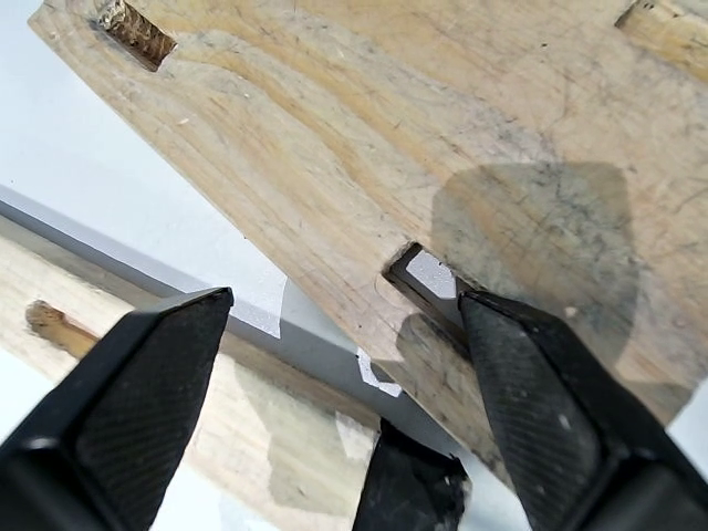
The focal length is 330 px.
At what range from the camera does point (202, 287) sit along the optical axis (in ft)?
0.44

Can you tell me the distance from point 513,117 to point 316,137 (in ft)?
0.19

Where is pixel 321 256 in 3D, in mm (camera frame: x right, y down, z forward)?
(-11, -9, 101)

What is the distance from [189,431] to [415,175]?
0.09m

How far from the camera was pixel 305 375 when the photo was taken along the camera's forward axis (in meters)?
0.12

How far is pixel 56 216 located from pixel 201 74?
9.2cm

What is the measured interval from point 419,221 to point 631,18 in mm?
92

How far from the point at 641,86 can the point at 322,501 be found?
153mm

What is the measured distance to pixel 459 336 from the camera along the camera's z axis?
0.09m

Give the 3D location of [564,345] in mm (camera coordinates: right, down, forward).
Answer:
(39, 12, 63)

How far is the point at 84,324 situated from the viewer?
0.11m

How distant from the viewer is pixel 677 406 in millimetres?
81

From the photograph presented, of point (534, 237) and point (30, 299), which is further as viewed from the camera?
point (30, 299)

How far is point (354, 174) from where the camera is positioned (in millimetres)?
103

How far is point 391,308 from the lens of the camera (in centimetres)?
9.5

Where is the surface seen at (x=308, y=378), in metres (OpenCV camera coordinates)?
(-0.016, 0.032, 0.114)

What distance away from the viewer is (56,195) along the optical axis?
0.15 m

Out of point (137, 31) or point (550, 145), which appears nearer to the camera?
point (550, 145)

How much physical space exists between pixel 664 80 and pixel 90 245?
0.21 m

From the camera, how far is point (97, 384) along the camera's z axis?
0.06 m

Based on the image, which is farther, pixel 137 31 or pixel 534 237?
pixel 137 31
